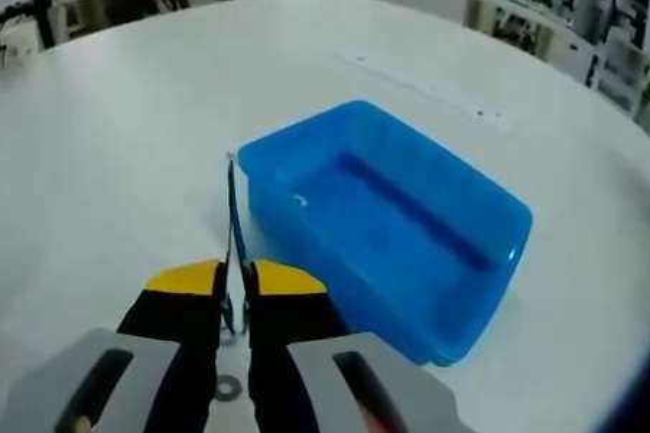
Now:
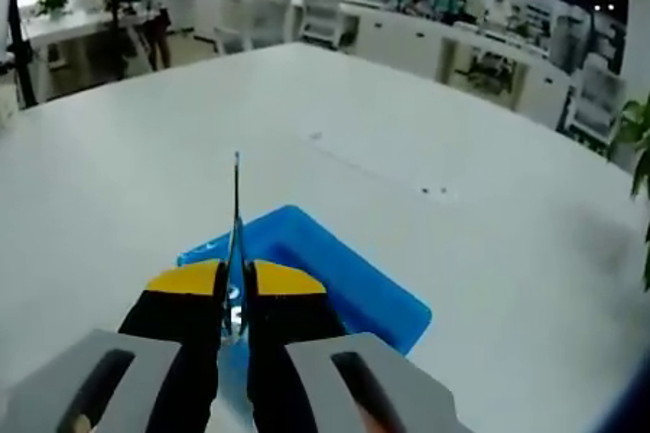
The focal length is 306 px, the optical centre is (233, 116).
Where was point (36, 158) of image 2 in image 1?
[56, 87]
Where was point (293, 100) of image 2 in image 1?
[330, 30]
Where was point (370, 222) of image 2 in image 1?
[431, 137]
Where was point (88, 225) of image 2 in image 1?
[114, 142]
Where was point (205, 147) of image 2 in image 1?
[244, 66]
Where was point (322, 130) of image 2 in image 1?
[365, 55]
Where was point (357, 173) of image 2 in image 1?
[408, 93]
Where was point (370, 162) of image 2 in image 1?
[419, 84]
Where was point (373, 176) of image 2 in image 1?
[425, 96]
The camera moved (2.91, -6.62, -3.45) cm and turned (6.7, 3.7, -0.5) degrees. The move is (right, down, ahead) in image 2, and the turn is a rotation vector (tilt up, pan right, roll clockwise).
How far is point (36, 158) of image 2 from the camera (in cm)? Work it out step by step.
In image 1: (56, 87)
Lens distortion: too large to triangulate
Estimated depth ~ 41.4 cm
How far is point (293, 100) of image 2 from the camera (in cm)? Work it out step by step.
In image 1: (330, 30)
Lens distortion: too large to triangulate
Estimated depth ~ 62.4 cm
